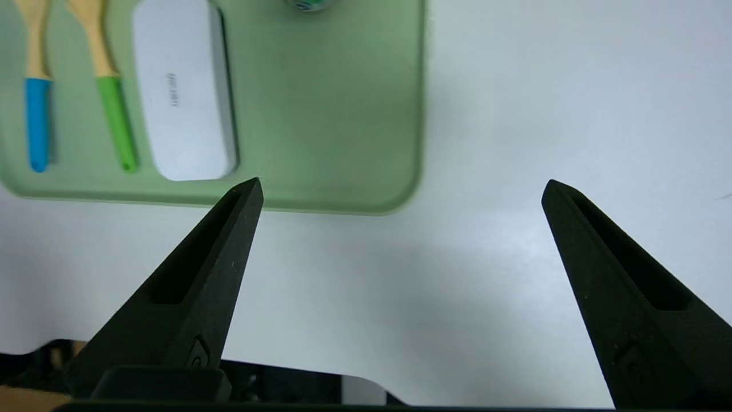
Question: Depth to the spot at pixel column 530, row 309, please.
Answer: 0.275 m

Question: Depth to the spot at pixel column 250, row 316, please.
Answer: 0.316 m

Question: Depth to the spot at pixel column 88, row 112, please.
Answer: 0.314 m

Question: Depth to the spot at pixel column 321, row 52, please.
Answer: 0.276 m

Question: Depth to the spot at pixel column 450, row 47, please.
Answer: 0.262 m

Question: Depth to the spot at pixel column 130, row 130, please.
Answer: 0.308 m

